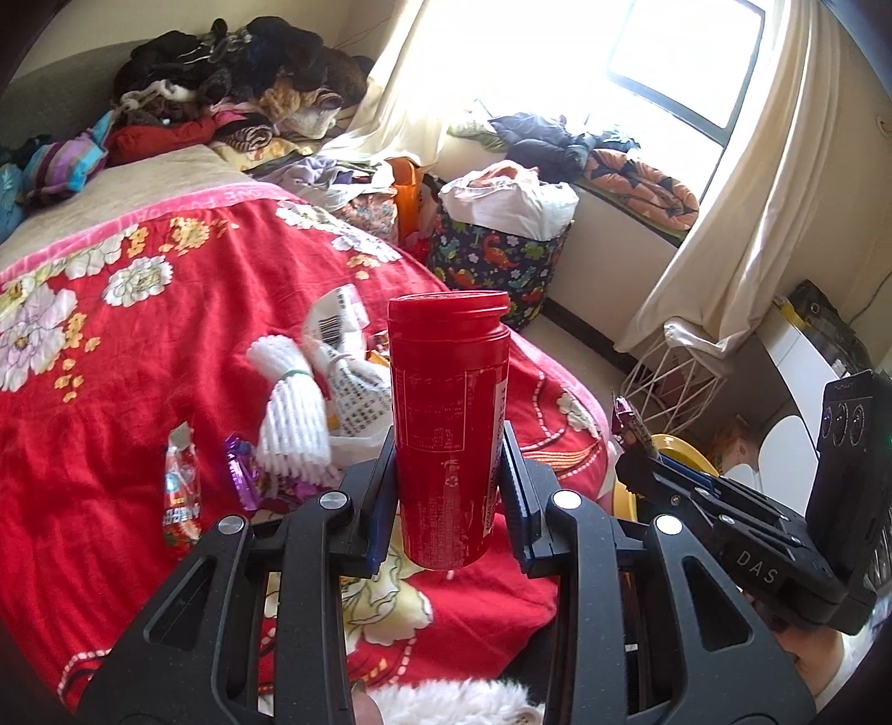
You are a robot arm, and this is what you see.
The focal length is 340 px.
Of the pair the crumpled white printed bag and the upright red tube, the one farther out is the crumpled white printed bag.
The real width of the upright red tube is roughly 2.9 cm.
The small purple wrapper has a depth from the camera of 17.9 cm.
